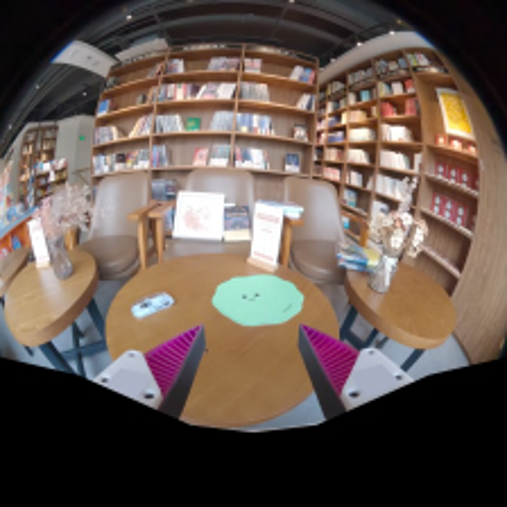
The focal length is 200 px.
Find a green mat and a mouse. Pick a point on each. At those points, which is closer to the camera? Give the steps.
Green mat: pixel (256, 299), depth ~ 52.6 cm
Mouse: pixel (152, 304), depth ~ 43.0 cm
Comparison: 43.0 < 52.6
Closer to the camera: mouse
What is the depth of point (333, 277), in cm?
93.4
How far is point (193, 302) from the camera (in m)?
0.489
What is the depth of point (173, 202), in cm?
110.5
